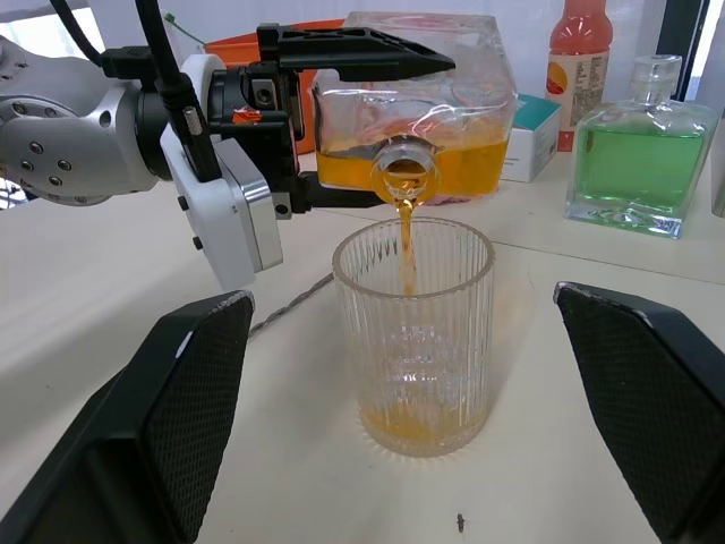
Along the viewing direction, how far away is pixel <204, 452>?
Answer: It's about 7.3 cm away.
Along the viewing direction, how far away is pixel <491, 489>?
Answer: It's about 18.8 cm away.
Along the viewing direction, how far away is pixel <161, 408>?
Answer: It's about 6.0 cm away.
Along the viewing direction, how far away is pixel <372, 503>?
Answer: It's about 18.8 cm away.
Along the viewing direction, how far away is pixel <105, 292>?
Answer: It's about 35.8 cm away.
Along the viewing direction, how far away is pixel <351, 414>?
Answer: It's about 23.1 cm away.
